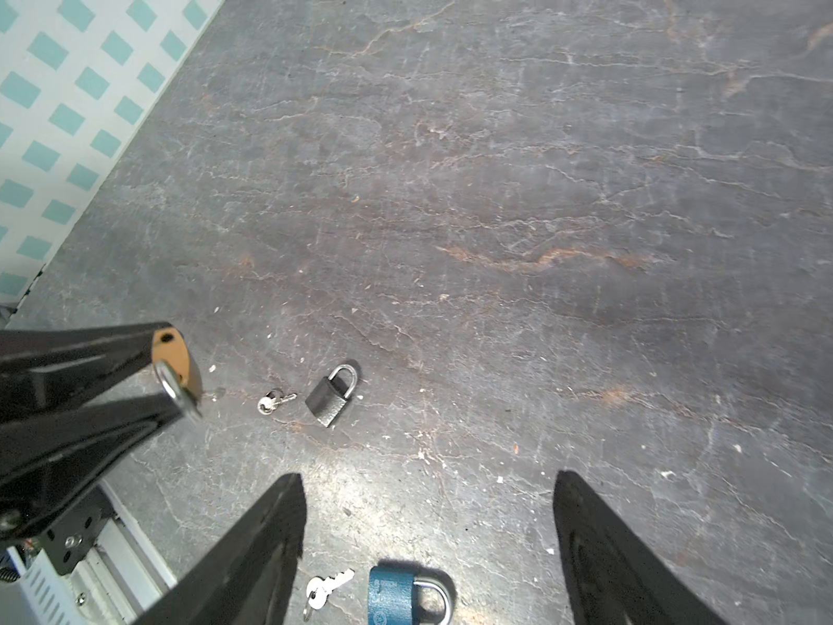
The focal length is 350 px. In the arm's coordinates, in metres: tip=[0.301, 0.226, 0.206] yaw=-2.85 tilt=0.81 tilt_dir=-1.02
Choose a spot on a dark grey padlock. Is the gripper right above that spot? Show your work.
Dark grey padlock: at (331, 397)
Going straight down, the gripper lands at: (491, 446)
Gap right in the image ≈ -0.136 m
Gap up in the image ≈ 0.037 m
Image right, in the arm's axes = (cos(yaw), sin(yaw)) = (cos(-2.85), sin(-2.85)) = (-0.958, -0.287)
Image up, in the arm's axes = (-sin(yaw), cos(yaw)) = (0.287, -0.958)
Move = gap right × image right + gap up × image up = -0.136 × (-0.958, -0.287) + 0.037 × (0.287, -0.958) = (0.141, 0.004) m
Goal = tip + move = (0.301, 0.226) + (0.141, 0.004) = (0.442, 0.230) m
Length of the move = √(0.141² + 0.004²) = 0.141 m
Lined up (within 0.02 m)? 0.141 ≥ 0.02, so no
